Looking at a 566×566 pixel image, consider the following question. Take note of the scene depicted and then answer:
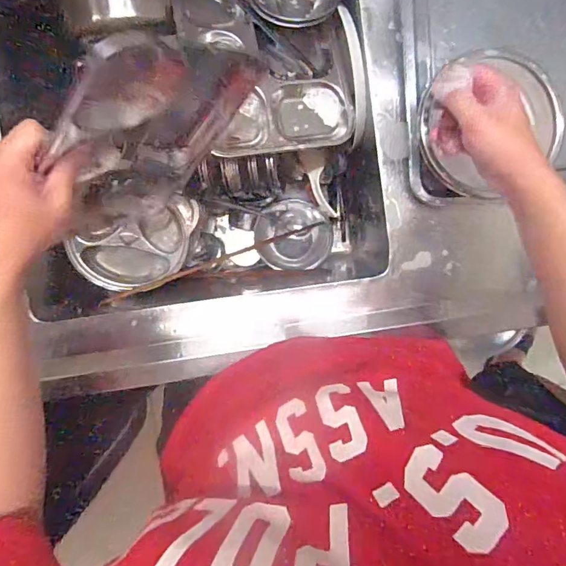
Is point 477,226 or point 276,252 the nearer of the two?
point 477,226

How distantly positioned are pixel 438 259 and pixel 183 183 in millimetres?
376

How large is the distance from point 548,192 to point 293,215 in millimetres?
478

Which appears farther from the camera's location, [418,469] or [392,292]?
[392,292]

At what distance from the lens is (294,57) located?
26.41 inches

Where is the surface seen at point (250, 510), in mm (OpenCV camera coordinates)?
(-18, 130, 278)

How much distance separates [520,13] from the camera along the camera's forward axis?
555 millimetres

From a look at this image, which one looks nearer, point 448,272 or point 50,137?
point 50,137

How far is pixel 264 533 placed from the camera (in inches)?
10.18

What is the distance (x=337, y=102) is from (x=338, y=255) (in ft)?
1.072

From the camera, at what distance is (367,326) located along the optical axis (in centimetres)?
64.1

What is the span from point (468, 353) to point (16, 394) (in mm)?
534

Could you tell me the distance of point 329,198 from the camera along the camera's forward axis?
2.734 ft

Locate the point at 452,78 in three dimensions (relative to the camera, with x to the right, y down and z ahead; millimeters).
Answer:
(168, -203, 413)

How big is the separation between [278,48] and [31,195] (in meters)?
0.454

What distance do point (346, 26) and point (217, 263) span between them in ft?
1.490

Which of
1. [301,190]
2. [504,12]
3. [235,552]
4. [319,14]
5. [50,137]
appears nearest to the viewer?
[235,552]

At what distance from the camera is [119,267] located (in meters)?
0.759

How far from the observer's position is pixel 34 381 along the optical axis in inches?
16.96

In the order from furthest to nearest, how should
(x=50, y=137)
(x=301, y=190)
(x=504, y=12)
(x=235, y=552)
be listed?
(x=301, y=190) > (x=504, y=12) > (x=50, y=137) > (x=235, y=552)

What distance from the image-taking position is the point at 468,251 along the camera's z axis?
61.2 cm

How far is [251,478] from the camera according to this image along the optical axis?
32.4cm

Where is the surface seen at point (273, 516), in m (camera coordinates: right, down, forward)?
(-0.004, 0.130, 0.272)
